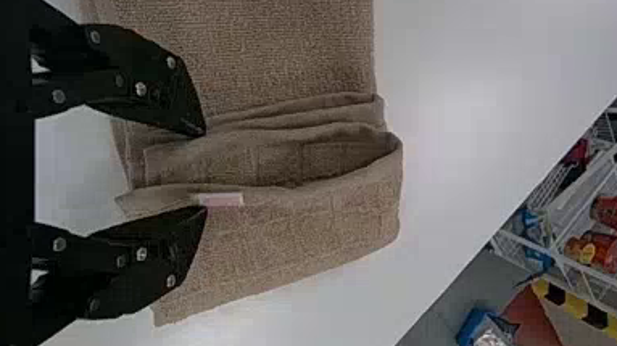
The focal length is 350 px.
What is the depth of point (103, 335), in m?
0.233
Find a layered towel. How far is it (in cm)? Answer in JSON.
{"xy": [268, 36], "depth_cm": 22.7}
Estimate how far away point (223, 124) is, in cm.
22.4
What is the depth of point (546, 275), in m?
1.413
